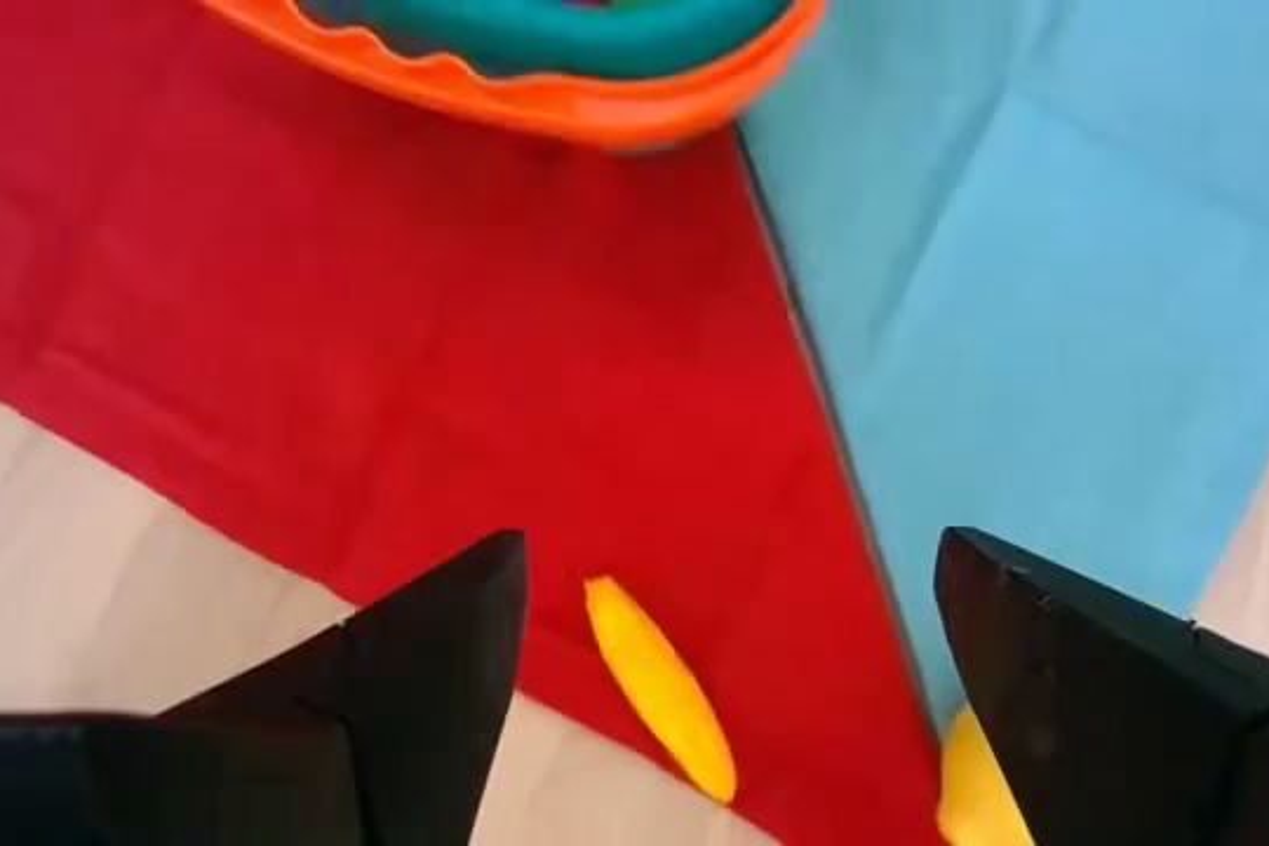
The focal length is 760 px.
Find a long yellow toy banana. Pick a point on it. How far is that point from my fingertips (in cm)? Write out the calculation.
Where the fingertips would meet: at (714, 565), depth ≈ 11.0 cm
Long yellow toy banana: at (649, 670), depth ≈ 20.8 cm
Forward = object depth − fingertip depth = 20.8 − 11.0 = 9.8 cm
Right of the fingertips ≈ -0.9 cm
Down from the fingertips ≈ 4.6 cm
Straight-line distance = √(forward² + right² + down²) = √(9.8² + (-0.9)² + 4.6²) = 10.9 cm
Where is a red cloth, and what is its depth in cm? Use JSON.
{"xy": [405, 325], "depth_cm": 22.6}
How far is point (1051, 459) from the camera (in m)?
0.216
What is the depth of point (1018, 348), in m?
0.218
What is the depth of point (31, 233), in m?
0.231
